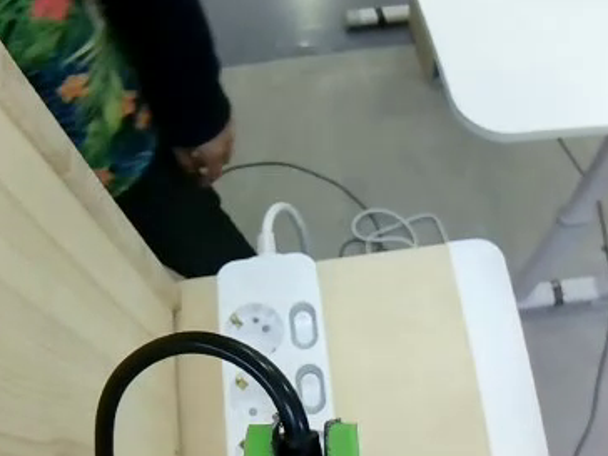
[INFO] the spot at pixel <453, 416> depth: 15.2in
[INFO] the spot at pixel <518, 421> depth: 14.9in
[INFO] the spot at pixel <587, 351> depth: 51.9in
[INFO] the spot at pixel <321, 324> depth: 15.2in
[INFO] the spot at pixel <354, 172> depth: 62.3in
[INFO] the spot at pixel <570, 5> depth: 25.1in
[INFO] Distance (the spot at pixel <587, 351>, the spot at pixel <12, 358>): 54.8in
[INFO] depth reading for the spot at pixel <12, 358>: 7.5in
